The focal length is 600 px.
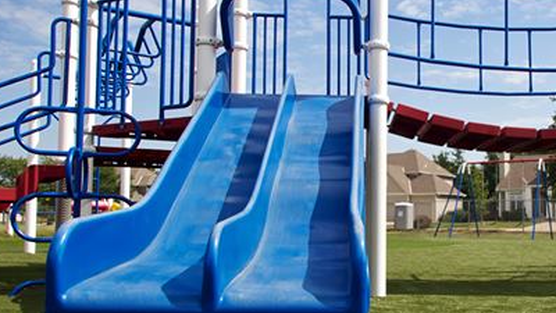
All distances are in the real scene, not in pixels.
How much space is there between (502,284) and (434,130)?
2038 mm

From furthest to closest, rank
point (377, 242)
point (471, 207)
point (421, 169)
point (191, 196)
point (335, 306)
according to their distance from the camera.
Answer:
point (421, 169) → point (471, 207) → point (377, 242) → point (191, 196) → point (335, 306)

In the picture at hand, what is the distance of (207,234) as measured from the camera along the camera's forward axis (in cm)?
423

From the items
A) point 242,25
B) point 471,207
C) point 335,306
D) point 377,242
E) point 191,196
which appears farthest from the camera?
point 471,207

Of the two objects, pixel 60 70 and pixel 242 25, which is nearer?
pixel 242 25

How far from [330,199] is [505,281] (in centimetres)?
377

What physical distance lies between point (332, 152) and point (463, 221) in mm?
35139

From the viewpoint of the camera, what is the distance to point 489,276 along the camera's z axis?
305 inches

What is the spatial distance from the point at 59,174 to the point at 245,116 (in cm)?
375

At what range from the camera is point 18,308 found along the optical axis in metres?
5.60

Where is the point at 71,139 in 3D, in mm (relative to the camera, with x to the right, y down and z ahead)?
(-3256, -203, 10826)

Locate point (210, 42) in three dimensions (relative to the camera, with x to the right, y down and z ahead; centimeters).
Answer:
(-63, -114, 665)

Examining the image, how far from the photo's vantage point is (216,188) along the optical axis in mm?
4757

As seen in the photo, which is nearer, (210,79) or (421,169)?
(210,79)

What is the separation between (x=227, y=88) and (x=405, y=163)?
51.2 m

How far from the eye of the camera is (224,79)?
648cm

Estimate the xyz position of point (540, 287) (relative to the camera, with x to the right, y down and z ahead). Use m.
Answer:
(3.01, 1.49, 6.36)

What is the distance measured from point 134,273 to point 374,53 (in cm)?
361

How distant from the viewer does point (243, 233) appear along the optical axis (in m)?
3.72

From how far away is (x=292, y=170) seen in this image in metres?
4.94

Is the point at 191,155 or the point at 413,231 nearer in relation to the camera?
the point at 191,155

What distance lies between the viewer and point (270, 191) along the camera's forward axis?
4.61 meters

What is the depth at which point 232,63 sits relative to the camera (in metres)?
7.16
